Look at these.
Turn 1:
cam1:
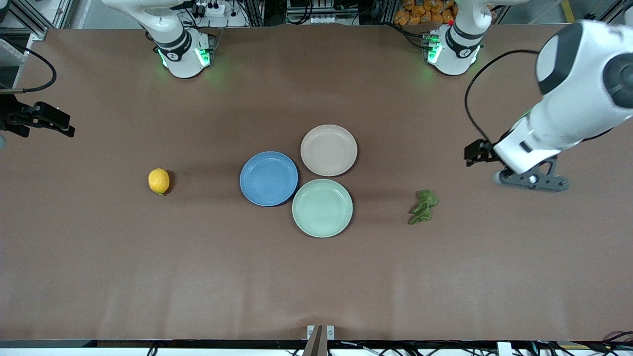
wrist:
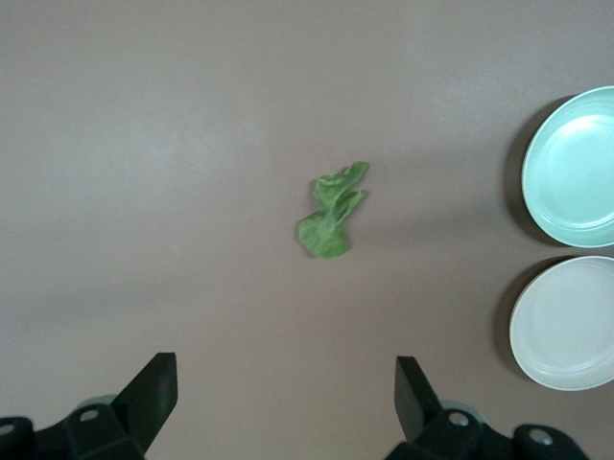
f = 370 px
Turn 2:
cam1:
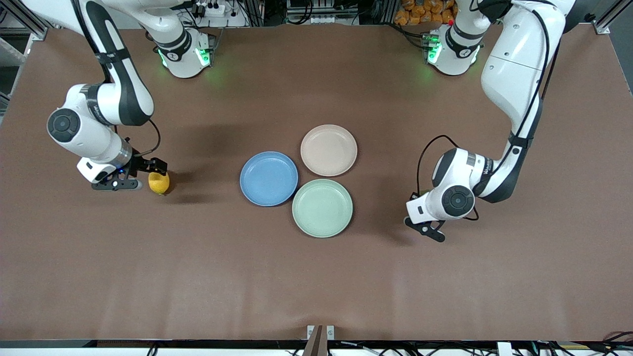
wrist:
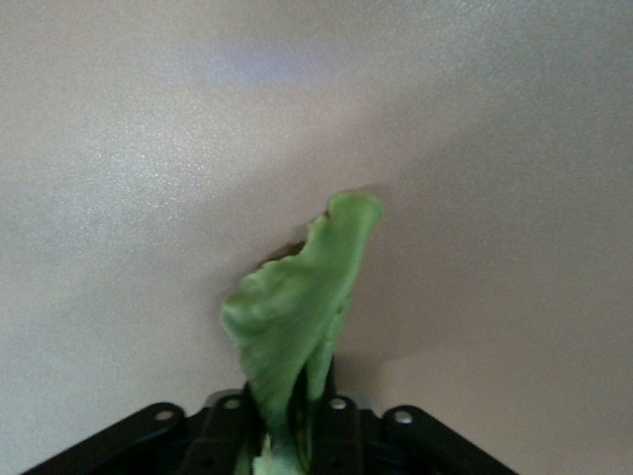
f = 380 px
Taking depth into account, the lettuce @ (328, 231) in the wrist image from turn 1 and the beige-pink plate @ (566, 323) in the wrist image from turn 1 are 14 inches apart.
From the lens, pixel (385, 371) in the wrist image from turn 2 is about 6 inches away.
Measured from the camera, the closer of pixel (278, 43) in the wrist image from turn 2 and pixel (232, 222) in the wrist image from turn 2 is pixel (278, 43) in the wrist image from turn 2.
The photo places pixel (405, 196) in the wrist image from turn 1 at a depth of 19 inches.
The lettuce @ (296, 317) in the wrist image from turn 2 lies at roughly 5 inches from the camera.
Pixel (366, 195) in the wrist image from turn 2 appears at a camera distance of 5 inches.
